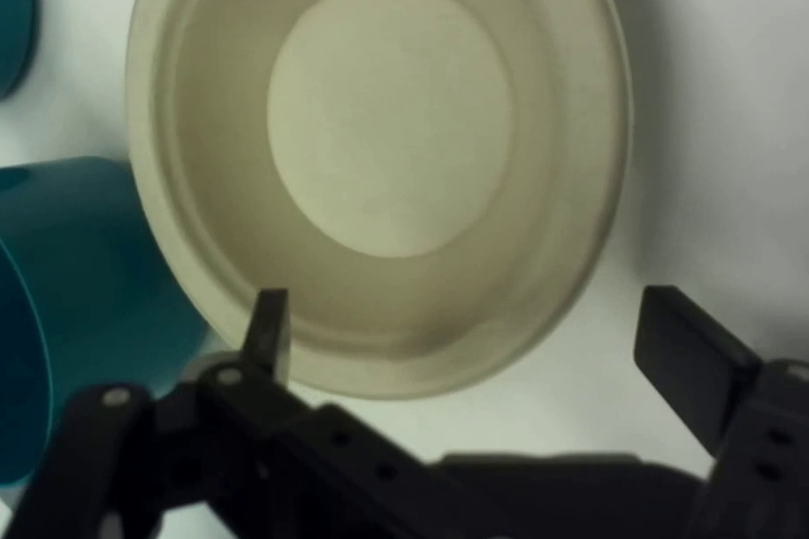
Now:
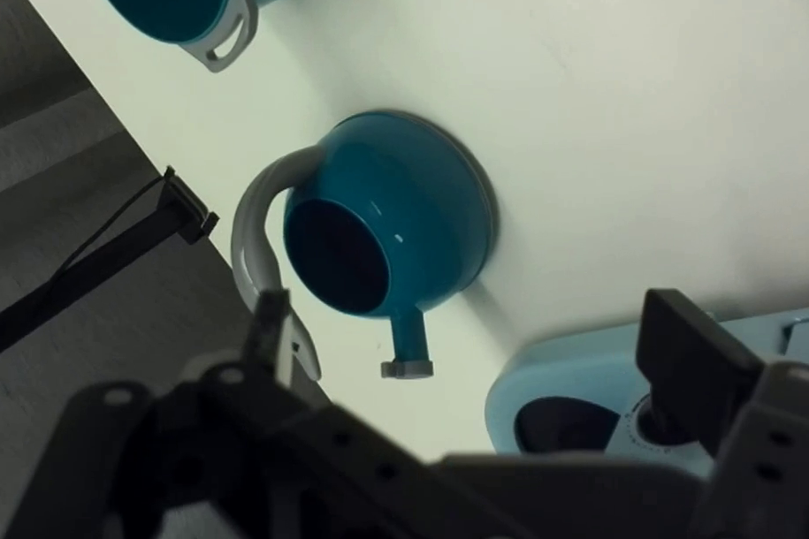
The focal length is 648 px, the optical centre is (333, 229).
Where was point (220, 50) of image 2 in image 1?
hidden
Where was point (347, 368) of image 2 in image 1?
out of view
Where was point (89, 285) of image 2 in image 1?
out of view
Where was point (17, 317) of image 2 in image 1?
out of view
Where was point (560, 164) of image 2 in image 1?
out of view
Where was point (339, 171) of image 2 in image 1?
out of view
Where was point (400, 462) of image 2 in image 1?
on the gripper
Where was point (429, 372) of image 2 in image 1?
out of view
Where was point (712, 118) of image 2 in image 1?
out of view
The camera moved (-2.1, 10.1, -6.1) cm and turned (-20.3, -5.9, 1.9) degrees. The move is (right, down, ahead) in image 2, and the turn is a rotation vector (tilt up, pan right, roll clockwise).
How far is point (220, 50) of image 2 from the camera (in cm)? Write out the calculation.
Match in image 1: hidden, so can't triangulate
Depth: about 37.2 cm
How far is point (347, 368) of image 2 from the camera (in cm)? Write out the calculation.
Match in image 1: out of view, so can't triangulate
Depth: about 53.6 cm
